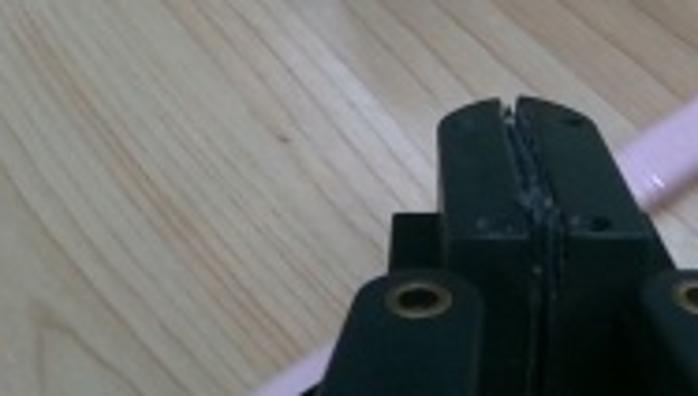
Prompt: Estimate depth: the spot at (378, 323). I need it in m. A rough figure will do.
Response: approximately 0.07 m

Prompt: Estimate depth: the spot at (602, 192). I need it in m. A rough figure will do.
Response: approximately 0.08 m

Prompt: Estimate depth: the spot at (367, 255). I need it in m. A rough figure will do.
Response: approximately 0.15 m

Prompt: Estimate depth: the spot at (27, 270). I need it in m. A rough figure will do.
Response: approximately 0.17 m

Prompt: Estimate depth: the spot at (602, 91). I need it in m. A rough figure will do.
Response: approximately 0.16 m

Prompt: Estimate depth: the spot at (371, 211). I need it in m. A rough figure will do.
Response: approximately 0.16 m

